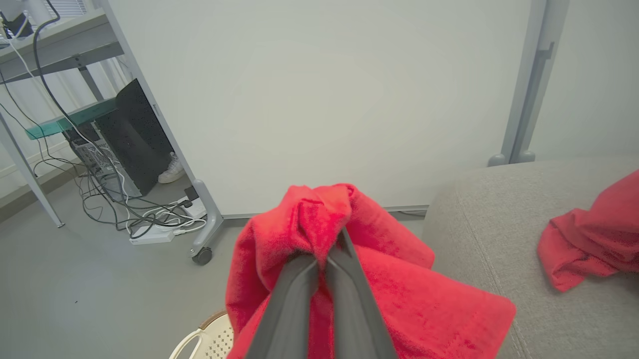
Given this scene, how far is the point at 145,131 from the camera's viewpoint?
1397 mm

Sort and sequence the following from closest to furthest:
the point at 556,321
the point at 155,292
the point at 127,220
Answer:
the point at 556,321 < the point at 155,292 < the point at 127,220

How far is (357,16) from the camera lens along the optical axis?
0.538m

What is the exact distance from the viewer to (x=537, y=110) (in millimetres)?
596

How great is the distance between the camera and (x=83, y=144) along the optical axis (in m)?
1.224

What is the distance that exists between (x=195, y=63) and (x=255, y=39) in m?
0.182

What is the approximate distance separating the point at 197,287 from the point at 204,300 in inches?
2.70

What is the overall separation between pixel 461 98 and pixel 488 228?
1.390 feet

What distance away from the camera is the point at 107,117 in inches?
49.23

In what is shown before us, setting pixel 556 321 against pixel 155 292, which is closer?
pixel 556 321

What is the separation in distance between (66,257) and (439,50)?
162.4cm

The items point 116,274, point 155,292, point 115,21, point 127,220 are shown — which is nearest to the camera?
point 115,21

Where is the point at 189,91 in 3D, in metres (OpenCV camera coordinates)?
(-0.372, -0.308, 0.691)

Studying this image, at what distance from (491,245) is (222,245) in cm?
88.1

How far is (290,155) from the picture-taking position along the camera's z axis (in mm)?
767

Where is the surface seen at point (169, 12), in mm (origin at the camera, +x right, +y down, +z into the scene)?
(-367, -460, 578)

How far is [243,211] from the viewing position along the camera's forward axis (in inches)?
36.97

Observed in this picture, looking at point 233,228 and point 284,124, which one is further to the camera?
point 233,228

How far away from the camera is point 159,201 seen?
135.5cm

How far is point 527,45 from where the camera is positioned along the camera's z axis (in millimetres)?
523

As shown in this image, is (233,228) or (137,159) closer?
(233,228)

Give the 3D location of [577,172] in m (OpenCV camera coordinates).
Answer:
(0.390, -0.041, 0.354)

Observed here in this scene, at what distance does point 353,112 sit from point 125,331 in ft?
3.001
